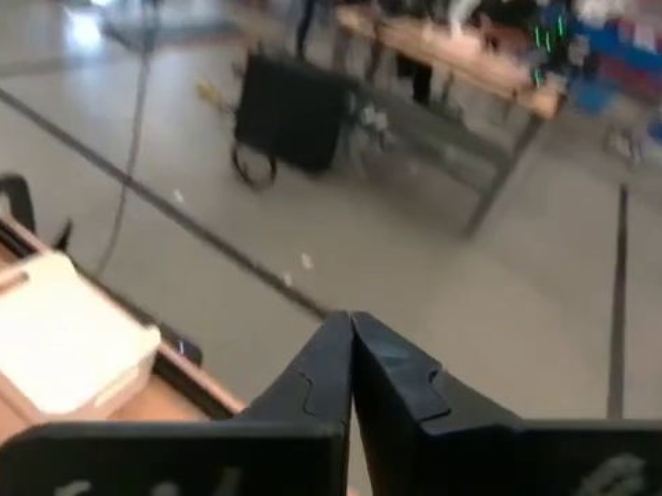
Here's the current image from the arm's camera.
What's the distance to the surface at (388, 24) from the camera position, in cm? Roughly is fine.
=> That's 257 centimeters.
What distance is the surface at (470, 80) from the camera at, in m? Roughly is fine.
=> Its depth is about 2.43 meters.
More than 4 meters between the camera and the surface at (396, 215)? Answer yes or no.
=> No
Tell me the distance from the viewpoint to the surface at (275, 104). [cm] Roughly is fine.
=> Estimated at 253 centimeters.
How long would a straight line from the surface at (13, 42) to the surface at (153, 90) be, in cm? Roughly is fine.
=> Roughly 103 centimeters.
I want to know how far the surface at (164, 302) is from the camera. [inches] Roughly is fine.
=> I'd estimate 67 inches.
